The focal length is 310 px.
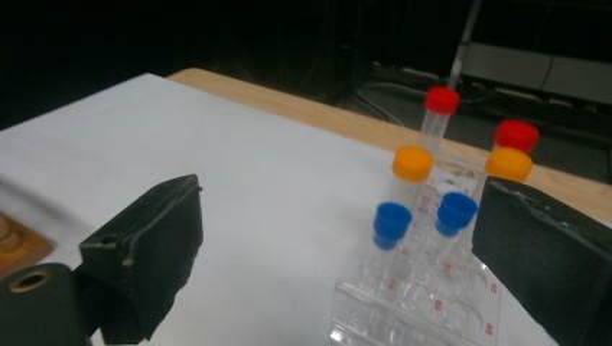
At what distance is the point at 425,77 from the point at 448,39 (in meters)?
0.259

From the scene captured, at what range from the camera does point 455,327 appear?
0.497ft

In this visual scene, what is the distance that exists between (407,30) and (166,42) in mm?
1450

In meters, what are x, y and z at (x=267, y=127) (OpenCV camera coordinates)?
(-0.051, -0.061, 0.426)

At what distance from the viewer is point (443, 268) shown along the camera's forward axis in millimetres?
178

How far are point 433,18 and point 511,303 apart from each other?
201.1 centimetres

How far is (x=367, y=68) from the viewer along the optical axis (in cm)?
192.6

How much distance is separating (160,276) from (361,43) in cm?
170.3

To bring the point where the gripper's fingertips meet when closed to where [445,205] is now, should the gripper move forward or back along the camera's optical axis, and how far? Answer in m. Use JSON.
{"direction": "forward", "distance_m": 0.039}

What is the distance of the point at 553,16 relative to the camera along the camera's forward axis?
4.697ft

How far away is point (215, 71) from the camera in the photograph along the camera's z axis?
1581 mm

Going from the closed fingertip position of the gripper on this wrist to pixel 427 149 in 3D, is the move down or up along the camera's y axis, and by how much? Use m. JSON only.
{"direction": "up", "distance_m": 0.025}

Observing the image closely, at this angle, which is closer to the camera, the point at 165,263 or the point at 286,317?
the point at 165,263

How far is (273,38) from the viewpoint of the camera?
148.3 cm

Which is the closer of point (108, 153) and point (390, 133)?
point (108, 153)

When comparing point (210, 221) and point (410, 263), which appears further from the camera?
point (210, 221)

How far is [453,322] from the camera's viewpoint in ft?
0.504

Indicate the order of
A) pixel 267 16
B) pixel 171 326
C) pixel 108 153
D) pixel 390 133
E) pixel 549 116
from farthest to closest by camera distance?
1. pixel 549 116
2. pixel 267 16
3. pixel 390 133
4. pixel 108 153
5. pixel 171 326

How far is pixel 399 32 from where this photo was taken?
2.006 meters

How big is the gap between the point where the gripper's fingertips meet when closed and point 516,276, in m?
0.059

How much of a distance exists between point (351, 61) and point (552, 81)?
2.925ft

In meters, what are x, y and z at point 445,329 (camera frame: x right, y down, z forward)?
(0.066, 0.075, 0.148)

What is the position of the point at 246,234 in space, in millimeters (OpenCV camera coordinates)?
(-54, 56, 285)

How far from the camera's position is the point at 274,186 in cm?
33.5

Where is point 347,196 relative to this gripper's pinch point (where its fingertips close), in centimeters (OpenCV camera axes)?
(3.4, 1.8, 20.9)

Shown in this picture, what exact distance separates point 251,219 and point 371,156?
0.538 ft

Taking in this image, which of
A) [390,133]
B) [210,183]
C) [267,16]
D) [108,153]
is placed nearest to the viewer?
[210,183]
